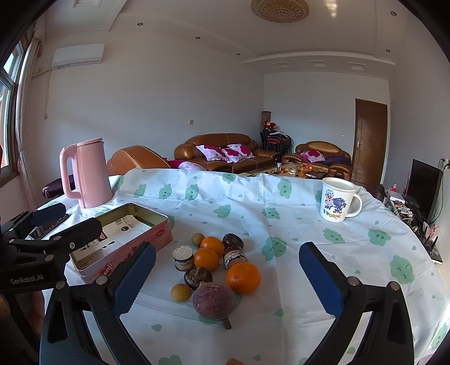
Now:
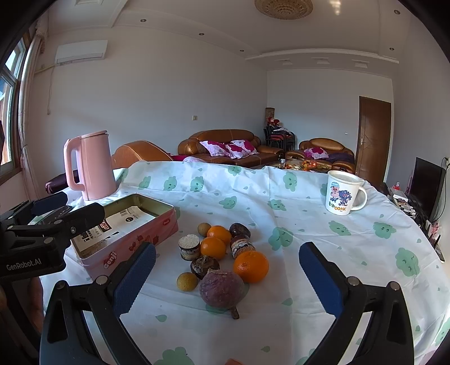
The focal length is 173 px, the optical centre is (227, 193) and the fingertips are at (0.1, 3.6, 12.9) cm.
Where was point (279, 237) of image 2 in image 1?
[272, 247]
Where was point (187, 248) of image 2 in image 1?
[181, 260]
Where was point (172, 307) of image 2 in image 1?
[166, 317]
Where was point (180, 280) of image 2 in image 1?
[174, 291]
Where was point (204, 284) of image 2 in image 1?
[196, 296]
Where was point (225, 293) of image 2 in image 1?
[216, 306]
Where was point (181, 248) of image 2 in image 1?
[175, 259]
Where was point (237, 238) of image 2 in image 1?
[230, 249]
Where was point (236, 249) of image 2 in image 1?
[229, 260]
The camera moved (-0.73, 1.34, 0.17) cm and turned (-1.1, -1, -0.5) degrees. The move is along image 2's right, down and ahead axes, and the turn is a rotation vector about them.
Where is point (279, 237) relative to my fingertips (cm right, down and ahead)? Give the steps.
In image 1: (272, 247)
Lens distortion: small
With the camera's turn undone = (272, 247) rotated by (1.1, 1, 0.5) degrees = (275, 244)
Shift in y = 244 - 237 = 7 px, too small to triangulate
Estimated depth ≈ 29.0 cm
Right of the camera ≈ 9.3 cm
Down from the camera ≈ 7.7 cm
From the fingertips = (right, down, depth) - fingertips = (9.3, 7.7, 29.0) - (0.1, 3.6, 12.9) = (9.2, 4.1, 16.1) cm
Between the fingers? no
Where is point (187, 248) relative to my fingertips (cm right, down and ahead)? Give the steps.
In image 1: (181, 260)
Lens distortion: small
With the camera's turn undone = (181, 260) rotated by (1.1, 1, 0.5) degrees = (184, 256)
Shift in y = 256 - 248 = 8 px, too small to triangulate
Estimated depth ≈ 23.8 cm
Right of the camera ≈ -5.7 cm
Down from the camera ≈ 8.0 cm
From the fingertips = (right, down, depth) - fingertips = (-5.7, 8.0, 23.8) - (0.1, 3.6, 12.9) = (-5.8, 4.4, 10.9) cm
Between the fingers? no
